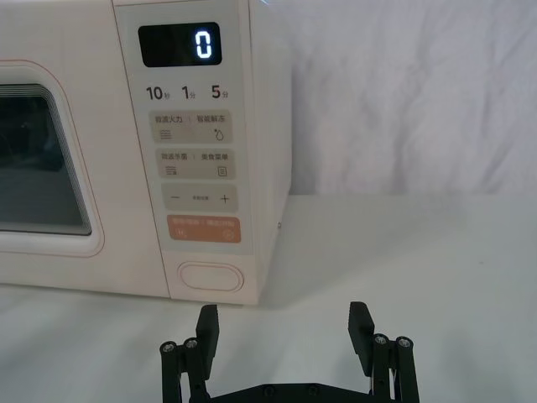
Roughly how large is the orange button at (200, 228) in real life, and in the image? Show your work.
Real size ≈ 5.8 cm
Edges: (168, 227), (240, 230)
Size in the image = sqrt((240 - 168)^2 + (230 - 227)^2) = 72 px
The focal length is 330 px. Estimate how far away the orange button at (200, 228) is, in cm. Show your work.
Distance from the camera = focal length * real size / size in the image = 330 * 5.8 / 72 = 26.6 cm
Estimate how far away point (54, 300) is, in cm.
31.6
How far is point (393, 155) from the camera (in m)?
0.57
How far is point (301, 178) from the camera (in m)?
0.60
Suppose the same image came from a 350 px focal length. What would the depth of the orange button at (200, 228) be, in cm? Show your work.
Distance from the camera = focal length * real size / size in the image = 350 * 5.8 / 72 = 28.2 cm
